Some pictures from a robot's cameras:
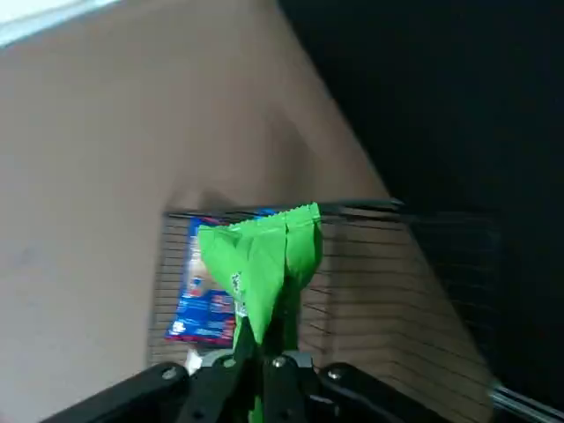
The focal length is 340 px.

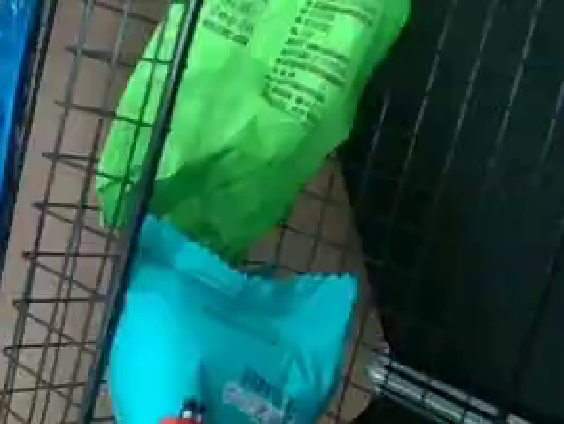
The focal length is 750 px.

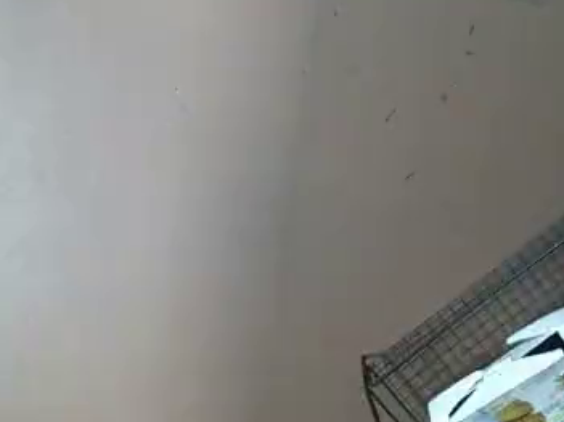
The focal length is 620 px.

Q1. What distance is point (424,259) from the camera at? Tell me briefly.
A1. Maybe 56.8 cm.

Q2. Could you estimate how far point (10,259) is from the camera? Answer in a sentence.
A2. I'd say 60.7 cm.

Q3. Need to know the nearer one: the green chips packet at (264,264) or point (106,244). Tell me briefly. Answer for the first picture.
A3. Closer: the green chips packet at (264,264)

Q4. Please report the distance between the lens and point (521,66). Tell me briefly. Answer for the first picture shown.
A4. 41.8 cm or so.

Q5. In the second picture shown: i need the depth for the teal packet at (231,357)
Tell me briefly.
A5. Estimated at 16.5 cm.

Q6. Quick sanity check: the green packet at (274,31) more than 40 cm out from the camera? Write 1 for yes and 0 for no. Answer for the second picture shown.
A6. 0

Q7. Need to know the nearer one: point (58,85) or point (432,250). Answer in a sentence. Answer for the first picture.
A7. Pretty sure it's point (58,85).

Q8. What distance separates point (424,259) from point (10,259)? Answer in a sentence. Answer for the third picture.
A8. That's roughly 39.7 cm.

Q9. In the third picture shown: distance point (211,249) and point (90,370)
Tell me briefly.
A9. Estimated: 17.7 cm.

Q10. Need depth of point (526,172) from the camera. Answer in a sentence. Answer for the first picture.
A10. I'd say 49.8 cm.

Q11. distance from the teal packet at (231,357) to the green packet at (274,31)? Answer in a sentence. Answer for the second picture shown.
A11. That's roughly 8.6 cm.

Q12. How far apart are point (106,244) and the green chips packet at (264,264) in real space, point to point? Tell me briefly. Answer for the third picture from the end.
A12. Just about 46.9 cm.

